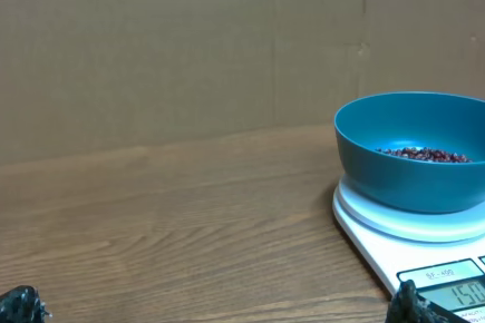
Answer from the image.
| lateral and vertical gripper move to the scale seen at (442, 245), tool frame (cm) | 19.1 to the right, 11.5 down |
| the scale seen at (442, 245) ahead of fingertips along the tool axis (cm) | 18.2 |
